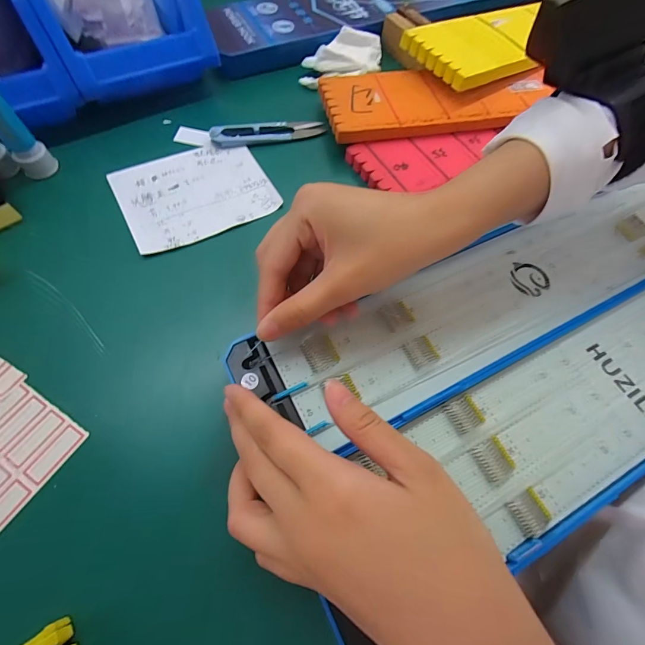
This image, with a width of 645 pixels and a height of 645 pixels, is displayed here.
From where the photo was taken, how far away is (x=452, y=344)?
231 mm

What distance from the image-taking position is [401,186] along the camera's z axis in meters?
0.285

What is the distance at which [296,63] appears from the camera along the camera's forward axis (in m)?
0.366

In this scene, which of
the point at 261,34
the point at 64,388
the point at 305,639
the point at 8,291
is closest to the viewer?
the point at 305,639

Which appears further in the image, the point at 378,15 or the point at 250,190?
the point at 378,15

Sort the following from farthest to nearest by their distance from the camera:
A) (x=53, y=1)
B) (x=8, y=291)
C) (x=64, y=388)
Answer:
(x=53, y=1) → (x=8, y=291) → (x=64, y=388)

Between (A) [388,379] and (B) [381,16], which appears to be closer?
(A) [388,379]

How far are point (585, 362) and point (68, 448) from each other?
1.061ft

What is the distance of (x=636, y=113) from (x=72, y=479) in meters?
0.362

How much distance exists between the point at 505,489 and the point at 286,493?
126mm

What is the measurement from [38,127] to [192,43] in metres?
0.146

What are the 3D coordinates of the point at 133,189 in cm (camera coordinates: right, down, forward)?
(-15.2, -10.7, 27.8)

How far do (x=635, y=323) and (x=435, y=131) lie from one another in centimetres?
22.1

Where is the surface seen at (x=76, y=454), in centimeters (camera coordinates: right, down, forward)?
(-13.7, 7.4, 19.3)

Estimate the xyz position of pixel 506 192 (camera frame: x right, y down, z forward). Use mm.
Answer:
(98, -69, 184)

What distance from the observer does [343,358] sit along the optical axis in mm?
223

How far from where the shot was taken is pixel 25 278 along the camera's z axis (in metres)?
0.239

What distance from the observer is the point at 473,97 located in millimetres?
321

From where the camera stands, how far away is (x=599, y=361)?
0.758 feet

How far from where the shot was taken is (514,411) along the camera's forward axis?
21.2cm

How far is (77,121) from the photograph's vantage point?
0.292 m

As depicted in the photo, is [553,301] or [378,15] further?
[378,15]
